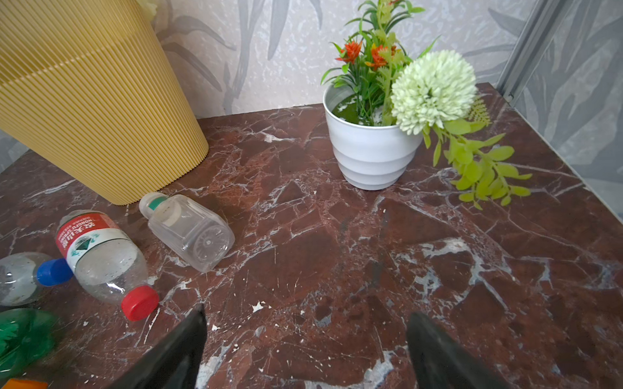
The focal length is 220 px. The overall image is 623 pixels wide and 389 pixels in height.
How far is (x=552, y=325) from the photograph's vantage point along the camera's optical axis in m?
0.198

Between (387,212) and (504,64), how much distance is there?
402 millimetres

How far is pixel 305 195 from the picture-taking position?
33.4cm

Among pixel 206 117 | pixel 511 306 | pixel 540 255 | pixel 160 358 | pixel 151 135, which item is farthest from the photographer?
pixel 206 117

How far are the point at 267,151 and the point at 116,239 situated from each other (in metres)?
0.251

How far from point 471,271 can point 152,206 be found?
1.328 feet

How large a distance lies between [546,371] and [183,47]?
668 mm

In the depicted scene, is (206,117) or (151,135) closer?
(151,135)

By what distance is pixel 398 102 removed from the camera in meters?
0.189

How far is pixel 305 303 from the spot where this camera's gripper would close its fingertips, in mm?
160

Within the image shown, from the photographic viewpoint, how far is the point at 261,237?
30.2cm

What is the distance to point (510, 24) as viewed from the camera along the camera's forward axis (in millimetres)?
382

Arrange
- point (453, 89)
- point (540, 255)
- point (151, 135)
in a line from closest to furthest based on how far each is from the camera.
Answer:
1. point (453, 89)
2. point (540, 255)
3. point (151, 135)

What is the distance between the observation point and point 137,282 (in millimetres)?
261

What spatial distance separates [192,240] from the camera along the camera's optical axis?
0.242 m

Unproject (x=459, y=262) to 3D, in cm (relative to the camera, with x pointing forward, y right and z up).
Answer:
(24.3, 17.3, -6.9)

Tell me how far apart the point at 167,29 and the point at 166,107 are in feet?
0.673

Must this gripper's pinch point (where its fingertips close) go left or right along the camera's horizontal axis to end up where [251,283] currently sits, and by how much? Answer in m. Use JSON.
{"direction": "left", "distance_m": 0.061}

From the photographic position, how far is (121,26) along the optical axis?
0.259m

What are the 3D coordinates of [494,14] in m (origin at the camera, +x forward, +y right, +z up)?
(0.375, 0.327, 0.291)

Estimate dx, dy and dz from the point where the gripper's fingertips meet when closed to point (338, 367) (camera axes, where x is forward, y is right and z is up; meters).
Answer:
(0.110, 0.034, -0.099)

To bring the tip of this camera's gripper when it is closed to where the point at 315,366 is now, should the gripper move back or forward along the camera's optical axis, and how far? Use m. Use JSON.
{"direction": "forward", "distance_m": 0.113}

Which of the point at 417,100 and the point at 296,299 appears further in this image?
the point at 296,299

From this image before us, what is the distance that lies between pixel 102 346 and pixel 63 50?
30.9cm

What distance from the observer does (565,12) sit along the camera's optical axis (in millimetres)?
341

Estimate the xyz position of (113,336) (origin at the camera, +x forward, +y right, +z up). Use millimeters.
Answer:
(254, -221, -153)

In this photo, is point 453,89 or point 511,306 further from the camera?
point 511,306
